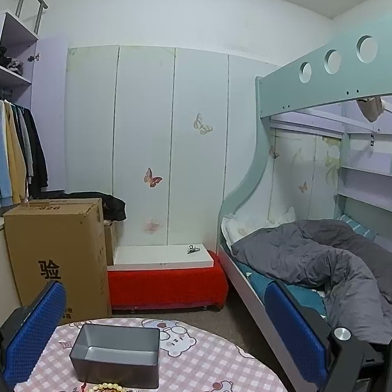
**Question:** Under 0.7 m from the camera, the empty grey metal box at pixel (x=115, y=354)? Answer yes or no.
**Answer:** yes

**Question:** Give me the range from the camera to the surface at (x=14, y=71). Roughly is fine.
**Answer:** 1.08 m

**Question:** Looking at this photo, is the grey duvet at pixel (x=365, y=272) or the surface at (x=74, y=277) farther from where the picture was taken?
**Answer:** the surface at (x=74, y=277)

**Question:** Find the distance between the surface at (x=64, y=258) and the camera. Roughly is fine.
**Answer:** 0.96 m

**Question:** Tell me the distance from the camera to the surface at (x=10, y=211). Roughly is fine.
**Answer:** 0.92 m

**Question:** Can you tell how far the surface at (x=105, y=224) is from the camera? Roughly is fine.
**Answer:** 1.36 m

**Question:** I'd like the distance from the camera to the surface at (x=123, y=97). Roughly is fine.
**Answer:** 1.54 m

